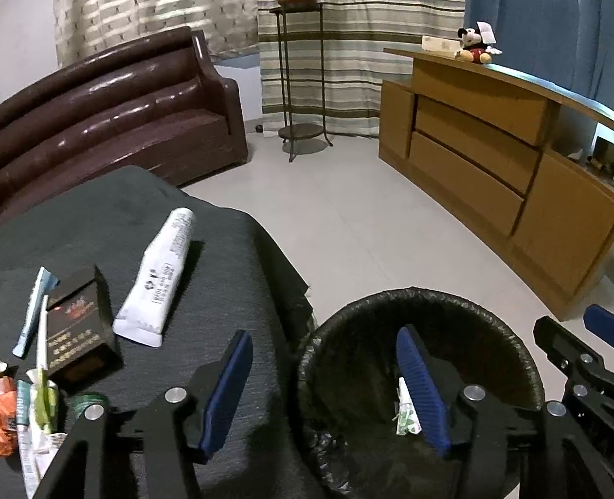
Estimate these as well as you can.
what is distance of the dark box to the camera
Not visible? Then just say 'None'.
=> about 14.2 cm
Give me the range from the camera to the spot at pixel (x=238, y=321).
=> about 16.7 cm
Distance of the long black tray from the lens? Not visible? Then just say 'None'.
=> None
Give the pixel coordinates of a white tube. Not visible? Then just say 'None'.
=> (x=158, y=274)
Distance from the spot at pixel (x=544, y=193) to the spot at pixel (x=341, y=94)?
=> about 140.9 cm
